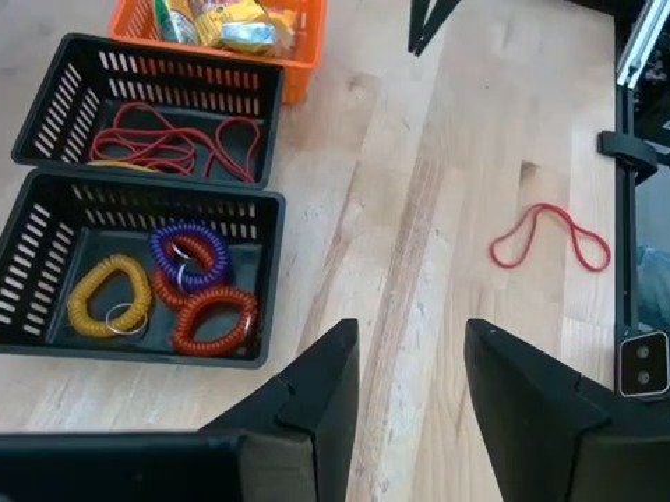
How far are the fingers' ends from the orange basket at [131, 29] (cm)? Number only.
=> 35.4
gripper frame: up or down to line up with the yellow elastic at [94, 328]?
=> down
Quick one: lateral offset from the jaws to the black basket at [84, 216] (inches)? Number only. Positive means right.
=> -8.0
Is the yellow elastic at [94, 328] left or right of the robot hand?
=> left
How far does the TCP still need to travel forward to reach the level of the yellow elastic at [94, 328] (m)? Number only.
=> 0.151
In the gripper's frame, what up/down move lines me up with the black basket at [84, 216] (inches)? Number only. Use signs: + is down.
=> 0.9
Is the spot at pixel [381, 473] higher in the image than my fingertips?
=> no
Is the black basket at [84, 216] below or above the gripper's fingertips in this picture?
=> above
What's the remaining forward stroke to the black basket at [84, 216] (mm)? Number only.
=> 198
